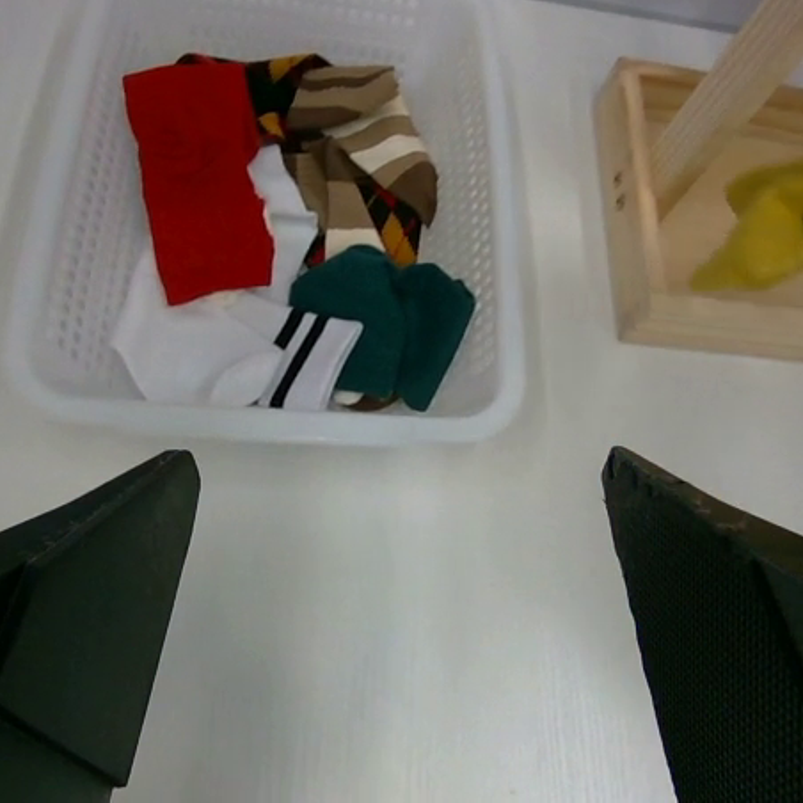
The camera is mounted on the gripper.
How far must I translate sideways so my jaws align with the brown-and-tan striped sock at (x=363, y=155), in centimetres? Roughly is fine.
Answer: Estimate: 2cm left.
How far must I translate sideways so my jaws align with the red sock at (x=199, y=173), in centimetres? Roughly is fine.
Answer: Estimate: 13cm left.
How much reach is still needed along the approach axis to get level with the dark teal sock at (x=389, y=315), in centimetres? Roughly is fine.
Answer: Approx. 22cm.
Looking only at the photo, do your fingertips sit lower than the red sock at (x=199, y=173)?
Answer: Yes.
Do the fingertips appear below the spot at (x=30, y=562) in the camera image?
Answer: No.
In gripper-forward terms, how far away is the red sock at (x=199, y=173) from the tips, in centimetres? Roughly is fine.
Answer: 31cm from the fingertips.
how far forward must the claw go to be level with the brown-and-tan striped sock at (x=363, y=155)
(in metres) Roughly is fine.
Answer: Still 0.35m.
